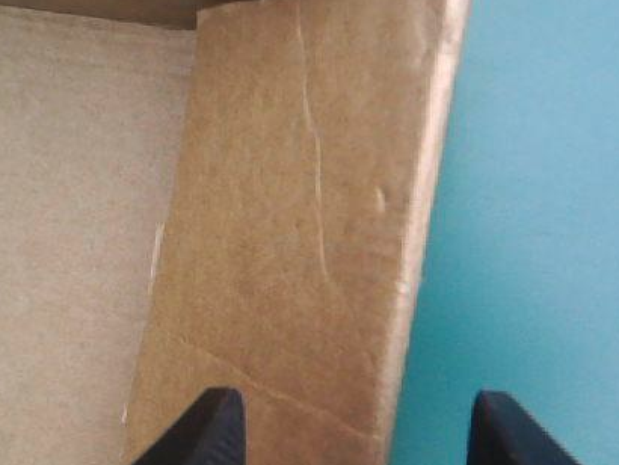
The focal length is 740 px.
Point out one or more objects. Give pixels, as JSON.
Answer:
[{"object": "wall", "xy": [305, 207]}]

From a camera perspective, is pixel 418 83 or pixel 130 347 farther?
pixel 130 347

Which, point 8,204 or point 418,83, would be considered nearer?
point 418,83

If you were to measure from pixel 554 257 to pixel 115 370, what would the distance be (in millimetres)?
144

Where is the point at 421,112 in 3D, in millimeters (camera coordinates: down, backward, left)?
(-20, -121, -18)

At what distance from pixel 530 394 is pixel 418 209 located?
129mm

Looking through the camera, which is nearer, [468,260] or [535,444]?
[535,444]

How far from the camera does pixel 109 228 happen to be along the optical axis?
24.5cm

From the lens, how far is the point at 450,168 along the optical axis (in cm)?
23.4

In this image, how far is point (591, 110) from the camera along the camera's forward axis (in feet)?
0.744

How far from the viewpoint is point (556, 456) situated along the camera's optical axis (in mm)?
95

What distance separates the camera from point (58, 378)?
0.246 meters

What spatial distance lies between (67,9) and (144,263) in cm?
8.4

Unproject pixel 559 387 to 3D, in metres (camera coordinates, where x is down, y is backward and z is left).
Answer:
(0.048, -0.227, -0.077)

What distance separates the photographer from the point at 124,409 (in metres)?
0.241

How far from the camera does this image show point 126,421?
24.0 centimetres

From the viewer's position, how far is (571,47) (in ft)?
0.748

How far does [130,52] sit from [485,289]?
136mm
